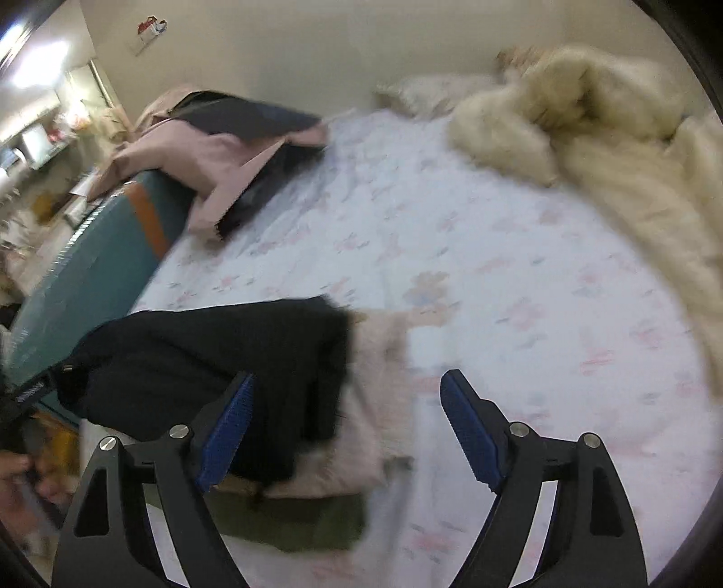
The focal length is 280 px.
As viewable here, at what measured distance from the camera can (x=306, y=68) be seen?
0.783 m

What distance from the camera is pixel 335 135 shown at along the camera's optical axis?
0.749 meters

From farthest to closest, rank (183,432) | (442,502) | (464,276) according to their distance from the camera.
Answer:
(464,276) → (442,502) → (183,432)

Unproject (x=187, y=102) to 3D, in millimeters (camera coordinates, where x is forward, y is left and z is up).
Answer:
(653, 564, 682)

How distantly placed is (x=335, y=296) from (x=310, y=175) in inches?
15.26

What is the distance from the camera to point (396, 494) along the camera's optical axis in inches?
7.06

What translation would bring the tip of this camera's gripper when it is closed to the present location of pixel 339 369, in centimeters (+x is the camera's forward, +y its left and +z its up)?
(2.9, 0.8, -0.3)

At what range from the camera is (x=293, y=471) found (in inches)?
5.05

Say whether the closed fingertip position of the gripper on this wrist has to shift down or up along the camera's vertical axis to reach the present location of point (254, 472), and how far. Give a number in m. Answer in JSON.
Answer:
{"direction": "down", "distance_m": 0.057}

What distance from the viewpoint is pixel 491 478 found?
0.197ft

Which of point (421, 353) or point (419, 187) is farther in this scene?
point (419, 187)

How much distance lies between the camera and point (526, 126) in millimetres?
340

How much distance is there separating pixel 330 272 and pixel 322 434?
0.773ft

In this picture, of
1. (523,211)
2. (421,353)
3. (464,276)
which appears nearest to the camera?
(421,353)

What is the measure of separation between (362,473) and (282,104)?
1208mm

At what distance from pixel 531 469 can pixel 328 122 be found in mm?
1102

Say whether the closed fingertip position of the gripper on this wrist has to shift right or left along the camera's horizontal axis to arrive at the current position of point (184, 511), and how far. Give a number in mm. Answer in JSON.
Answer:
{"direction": "left", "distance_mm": 39}

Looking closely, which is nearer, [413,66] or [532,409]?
[532,409]

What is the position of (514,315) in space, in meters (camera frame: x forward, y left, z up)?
(0.241, -0.160, -0.014)

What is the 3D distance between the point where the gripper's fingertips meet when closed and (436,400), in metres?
0.120

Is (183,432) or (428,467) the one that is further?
(428,467)

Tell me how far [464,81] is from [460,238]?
78.9 cm

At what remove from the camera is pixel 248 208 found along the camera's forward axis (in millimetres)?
506

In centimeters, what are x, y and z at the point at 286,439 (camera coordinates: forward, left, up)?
(12.8, 3.4, -7.1)

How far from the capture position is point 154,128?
477 mm

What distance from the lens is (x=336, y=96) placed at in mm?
880

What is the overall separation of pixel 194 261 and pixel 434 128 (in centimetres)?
65.1
